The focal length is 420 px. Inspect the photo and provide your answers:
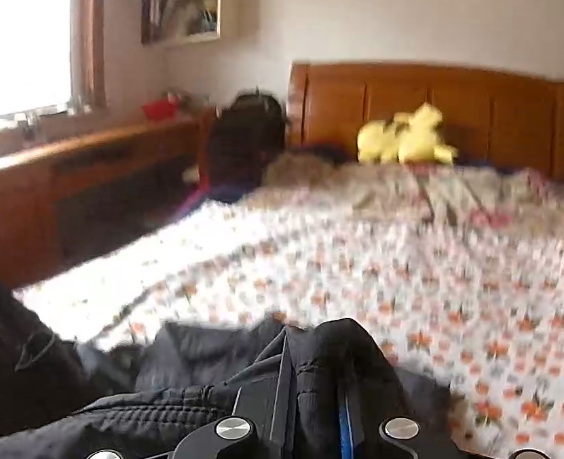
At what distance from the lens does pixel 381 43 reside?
1967 mm

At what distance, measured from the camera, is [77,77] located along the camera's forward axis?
1968 mm

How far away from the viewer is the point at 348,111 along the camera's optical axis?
2.04 m

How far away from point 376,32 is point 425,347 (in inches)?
71.29

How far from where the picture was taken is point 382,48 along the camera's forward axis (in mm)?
1971

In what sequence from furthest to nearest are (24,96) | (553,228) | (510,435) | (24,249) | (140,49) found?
(140,49) > (24,96) > (24,249) > (553,228) > (510,435)

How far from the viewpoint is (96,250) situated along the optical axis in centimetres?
164.8

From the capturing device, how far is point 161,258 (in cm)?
106.4

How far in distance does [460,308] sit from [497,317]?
79 millimetres

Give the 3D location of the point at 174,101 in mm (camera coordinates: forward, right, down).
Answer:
(2414, -662, -778)

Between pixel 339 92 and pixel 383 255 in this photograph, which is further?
pixel 339 92

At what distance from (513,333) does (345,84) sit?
66.05 inches

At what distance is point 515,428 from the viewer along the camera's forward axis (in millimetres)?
443

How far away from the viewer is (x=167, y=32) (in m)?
2.21

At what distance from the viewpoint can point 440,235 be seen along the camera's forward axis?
1124 millimetres

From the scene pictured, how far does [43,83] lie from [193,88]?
3.195 ft

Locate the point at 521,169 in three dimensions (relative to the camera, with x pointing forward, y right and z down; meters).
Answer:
(1.614, 1.048, -0.275)

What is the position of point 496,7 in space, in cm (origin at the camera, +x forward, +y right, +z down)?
(165.9, 103.2, -112.0)

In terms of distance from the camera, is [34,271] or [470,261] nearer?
[470,261]

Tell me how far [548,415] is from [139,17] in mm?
2612

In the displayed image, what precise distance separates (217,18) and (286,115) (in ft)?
2.19

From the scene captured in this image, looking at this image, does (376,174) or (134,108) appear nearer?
(376,174)

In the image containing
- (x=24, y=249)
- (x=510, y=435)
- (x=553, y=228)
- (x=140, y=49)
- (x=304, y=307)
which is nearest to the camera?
(x=510, y=435)
